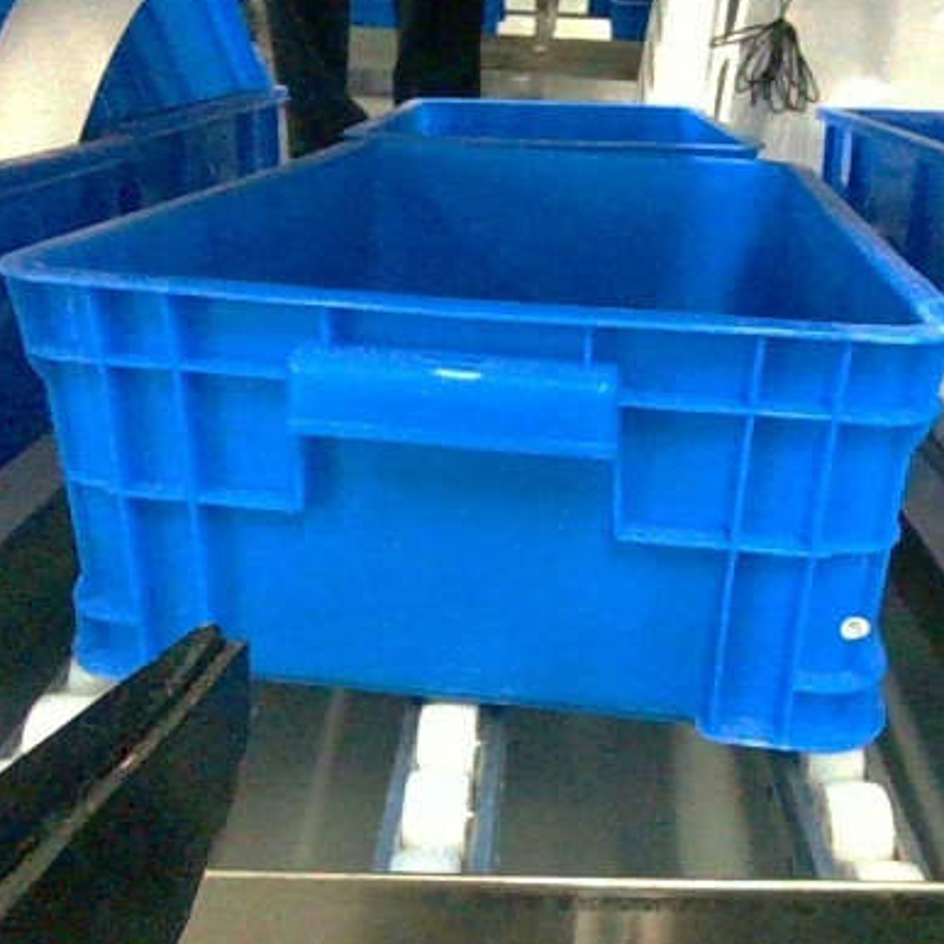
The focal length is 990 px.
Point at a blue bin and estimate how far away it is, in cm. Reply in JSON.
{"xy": [486, 454], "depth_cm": 31.9}
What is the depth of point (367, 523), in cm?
33.7
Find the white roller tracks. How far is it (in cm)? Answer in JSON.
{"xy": [440, 798], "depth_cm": 33.1}
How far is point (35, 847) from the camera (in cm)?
7.2
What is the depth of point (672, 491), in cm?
32.0
